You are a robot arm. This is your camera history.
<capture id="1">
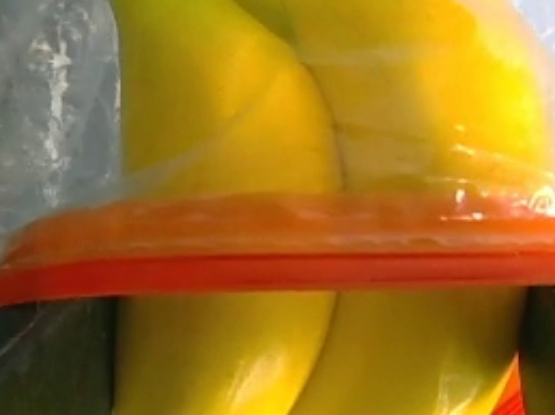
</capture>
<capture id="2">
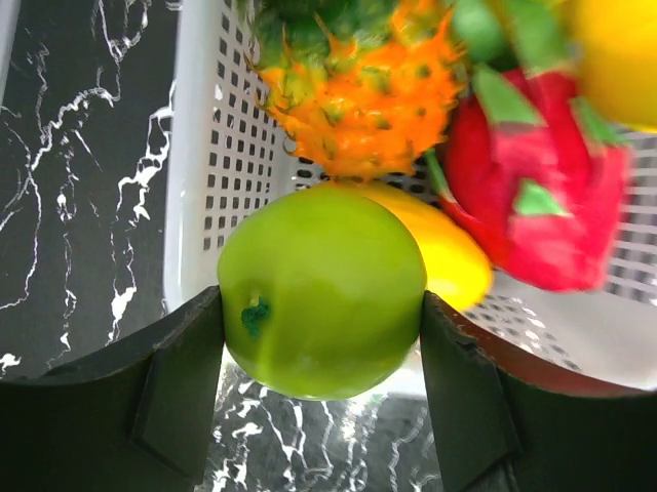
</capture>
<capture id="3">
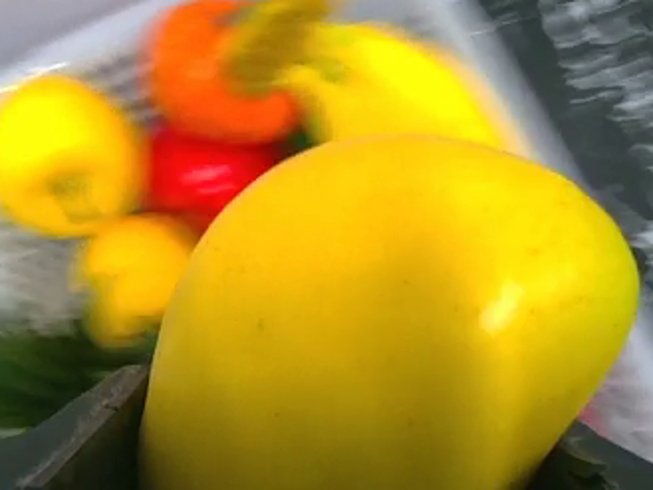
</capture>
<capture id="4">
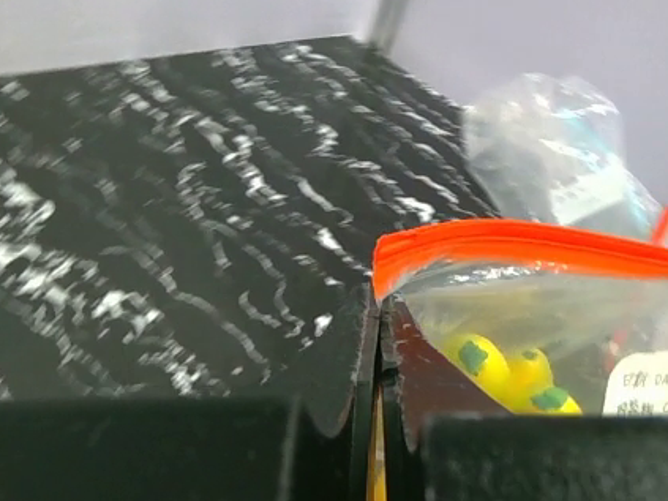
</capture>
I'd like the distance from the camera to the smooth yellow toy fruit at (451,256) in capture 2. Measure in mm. 215
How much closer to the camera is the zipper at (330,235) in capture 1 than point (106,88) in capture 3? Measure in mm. 296
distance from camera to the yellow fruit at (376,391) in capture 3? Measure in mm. 95
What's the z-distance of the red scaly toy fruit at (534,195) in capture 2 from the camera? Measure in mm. 186
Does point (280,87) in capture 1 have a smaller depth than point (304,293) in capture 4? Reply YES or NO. YES.
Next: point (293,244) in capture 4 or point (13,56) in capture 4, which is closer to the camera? point (293,244) in capture 4
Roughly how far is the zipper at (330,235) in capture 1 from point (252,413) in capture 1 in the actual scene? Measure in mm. 36
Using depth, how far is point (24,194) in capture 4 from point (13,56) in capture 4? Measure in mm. 202
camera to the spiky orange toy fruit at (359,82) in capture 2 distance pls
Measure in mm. 165
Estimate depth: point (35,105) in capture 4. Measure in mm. 603
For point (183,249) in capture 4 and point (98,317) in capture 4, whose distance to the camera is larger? point (183,249) in capture 4
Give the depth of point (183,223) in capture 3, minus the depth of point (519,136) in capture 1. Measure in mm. 284
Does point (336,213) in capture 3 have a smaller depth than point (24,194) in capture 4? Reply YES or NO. YES.
